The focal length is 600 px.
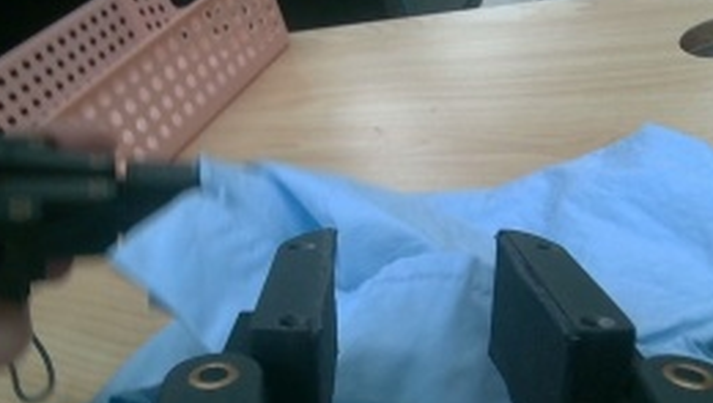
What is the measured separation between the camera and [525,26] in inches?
17.08

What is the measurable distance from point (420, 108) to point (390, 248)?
24.0cm

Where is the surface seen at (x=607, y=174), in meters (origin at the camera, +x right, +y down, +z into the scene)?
(0.086, -0.009, 0.204)

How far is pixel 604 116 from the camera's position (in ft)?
1.047

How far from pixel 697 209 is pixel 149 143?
0.369 m

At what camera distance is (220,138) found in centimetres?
46.2

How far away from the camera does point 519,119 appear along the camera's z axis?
1.133 feet

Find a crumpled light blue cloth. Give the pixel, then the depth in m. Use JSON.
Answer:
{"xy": [621, 212], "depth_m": 0.189}

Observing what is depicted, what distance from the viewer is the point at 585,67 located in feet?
1.194

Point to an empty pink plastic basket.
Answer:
[130, 47]

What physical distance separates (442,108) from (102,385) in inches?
9.96

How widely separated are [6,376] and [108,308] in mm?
64

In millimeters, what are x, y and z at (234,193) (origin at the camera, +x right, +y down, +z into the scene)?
(-35, -2, 175)

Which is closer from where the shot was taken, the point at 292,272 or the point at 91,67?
the point at 292,272

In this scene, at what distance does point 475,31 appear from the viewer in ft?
1.490

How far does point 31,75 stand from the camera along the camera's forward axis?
0.616 metres

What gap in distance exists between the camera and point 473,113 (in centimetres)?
36.6

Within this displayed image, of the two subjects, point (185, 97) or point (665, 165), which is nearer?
point (665, 165)

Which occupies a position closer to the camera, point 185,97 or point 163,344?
point 163,344
